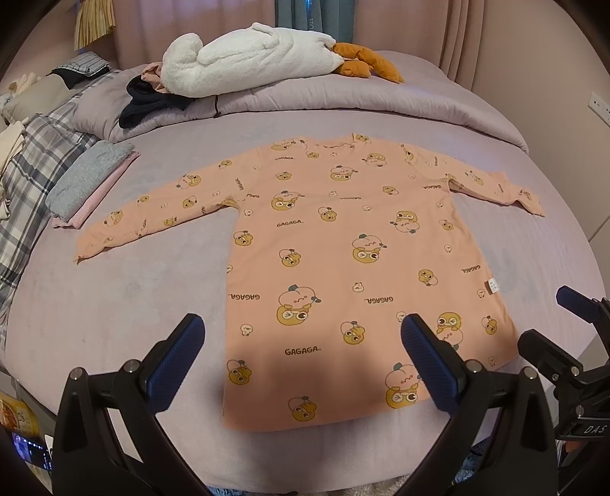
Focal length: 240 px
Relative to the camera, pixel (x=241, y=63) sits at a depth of 41.1 centimetres.
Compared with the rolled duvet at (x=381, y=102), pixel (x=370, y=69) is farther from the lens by 9.4 centimetres.
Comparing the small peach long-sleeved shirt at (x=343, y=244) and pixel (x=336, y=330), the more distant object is the small peach long-sleeved shirt at (x=343, y=244).
